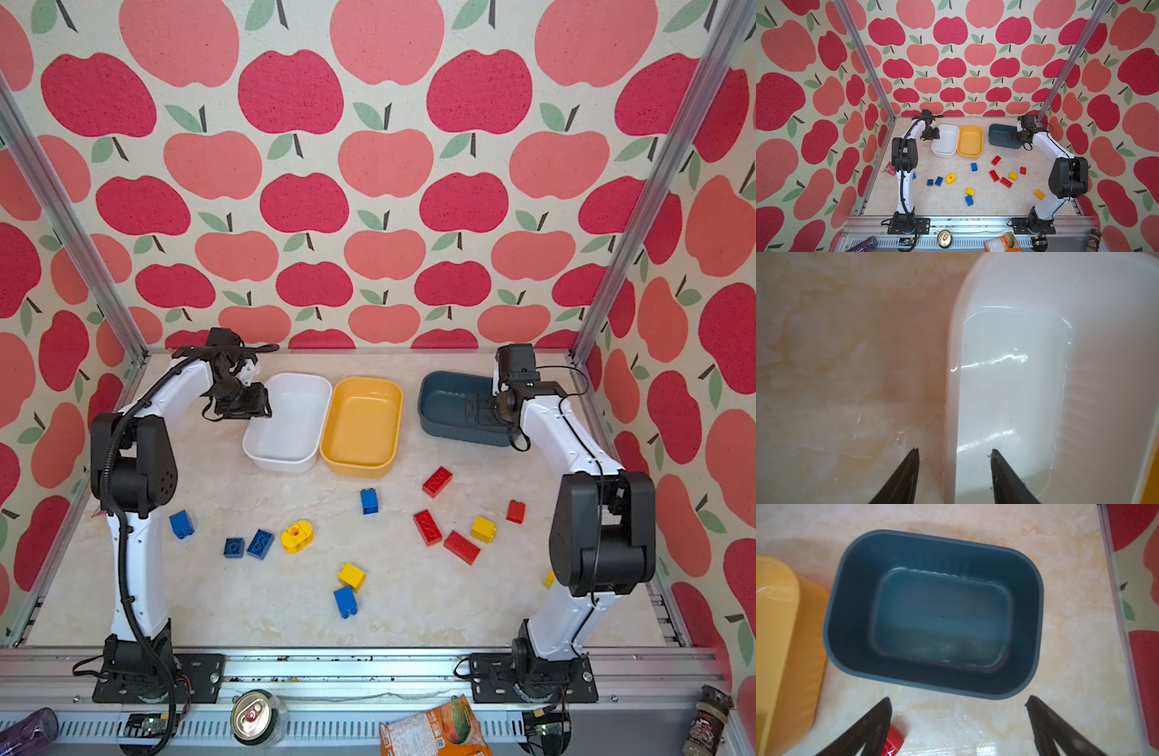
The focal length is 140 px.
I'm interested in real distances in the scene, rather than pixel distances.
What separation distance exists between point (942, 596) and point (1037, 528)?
198 mm

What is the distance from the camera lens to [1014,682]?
0.163 m

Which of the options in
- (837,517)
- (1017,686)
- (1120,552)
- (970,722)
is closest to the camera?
(1017,686)

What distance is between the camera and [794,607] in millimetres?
162

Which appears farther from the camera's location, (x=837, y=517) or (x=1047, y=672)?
(x=837, y=517)

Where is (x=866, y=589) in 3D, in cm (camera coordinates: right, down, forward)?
(-13.5, -4.8, 20.4)

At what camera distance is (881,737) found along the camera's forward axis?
8.2 centimetres

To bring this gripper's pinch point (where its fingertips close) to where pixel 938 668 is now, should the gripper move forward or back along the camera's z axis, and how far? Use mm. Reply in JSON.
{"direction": "forward", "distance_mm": 114}

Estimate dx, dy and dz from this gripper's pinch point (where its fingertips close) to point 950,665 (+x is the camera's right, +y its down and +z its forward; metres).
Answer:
(-0.013, 0.007, 0.118)

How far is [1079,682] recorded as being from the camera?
0.214 metres

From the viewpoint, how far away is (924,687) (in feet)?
0.493

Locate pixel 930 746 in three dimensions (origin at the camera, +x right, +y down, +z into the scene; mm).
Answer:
(-42, 164, 203)

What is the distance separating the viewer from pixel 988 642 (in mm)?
219

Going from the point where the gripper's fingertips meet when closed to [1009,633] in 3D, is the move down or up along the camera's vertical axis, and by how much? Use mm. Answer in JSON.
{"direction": "up", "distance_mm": 37}

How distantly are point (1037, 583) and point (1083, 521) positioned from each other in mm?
192

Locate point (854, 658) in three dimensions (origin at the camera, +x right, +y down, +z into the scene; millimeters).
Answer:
(-133, 39, 178)

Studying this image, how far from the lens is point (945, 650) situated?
8.47 inches

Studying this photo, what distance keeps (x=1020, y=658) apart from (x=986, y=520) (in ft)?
0.730

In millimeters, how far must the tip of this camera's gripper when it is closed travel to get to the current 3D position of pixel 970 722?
141

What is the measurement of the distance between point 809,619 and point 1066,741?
0.888 ft

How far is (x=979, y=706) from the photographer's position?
0.209 metres

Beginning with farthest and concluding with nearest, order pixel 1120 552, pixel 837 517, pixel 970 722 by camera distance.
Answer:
pixel 1120 552 → pixel 837 517 → pixel 970 722

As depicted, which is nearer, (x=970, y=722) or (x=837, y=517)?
(x=970, y=722)

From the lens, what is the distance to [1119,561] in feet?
0.922

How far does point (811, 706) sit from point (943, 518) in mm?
336

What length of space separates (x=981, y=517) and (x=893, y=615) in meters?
0.219

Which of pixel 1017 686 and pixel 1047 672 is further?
pixel 1047 672
